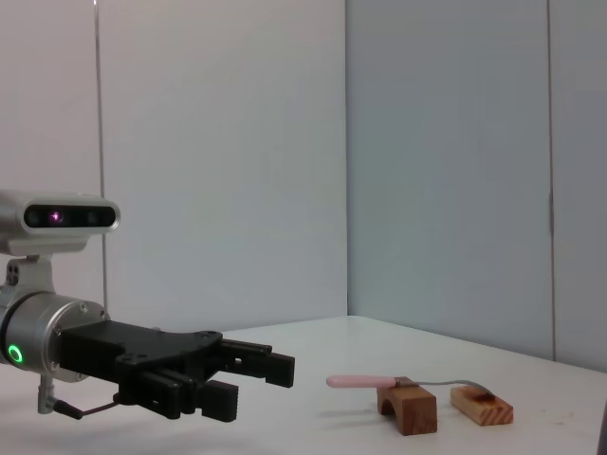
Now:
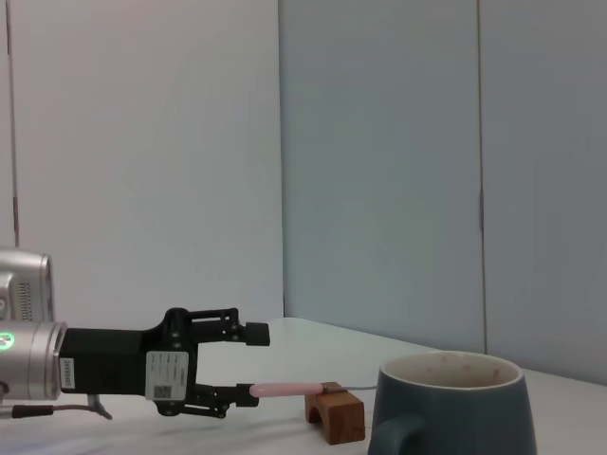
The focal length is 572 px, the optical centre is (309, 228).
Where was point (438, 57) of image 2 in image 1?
[507, 59]
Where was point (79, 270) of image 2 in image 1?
[158, 266]
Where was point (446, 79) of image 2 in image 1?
[515, 81]
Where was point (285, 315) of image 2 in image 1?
[349, 313]
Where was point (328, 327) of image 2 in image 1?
[392, 326]
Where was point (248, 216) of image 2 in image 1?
[314, 216]
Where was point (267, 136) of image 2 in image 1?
[333, 139]
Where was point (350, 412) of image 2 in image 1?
[423, 406]
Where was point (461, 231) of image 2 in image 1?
[529, 233]
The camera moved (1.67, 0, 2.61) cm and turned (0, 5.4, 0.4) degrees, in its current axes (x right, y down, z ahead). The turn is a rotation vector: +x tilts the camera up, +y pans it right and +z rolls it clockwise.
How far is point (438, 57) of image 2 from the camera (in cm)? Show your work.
Match in image 1: (507, 59)
Lens distortion: small
With the camera's turn undone = (507, 59) rotated by (0, -5.4, -0.4) degrees = (447, 62)
Disparity in x = 447 − 438 = 9 px, too small to triangulate
Depth ≈ 73.0 cm
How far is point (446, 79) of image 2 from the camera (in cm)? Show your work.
Match in image 1: (515, 81)
Lens distortion: small
With the camera's turn undone = (515, 81) rotated by (0, -5.4, -0.4) degrees = (455, 84)
Disparity in x = 455 − 446 = 9 px, too small to triangulate
Depth ≈ 72.2 cm
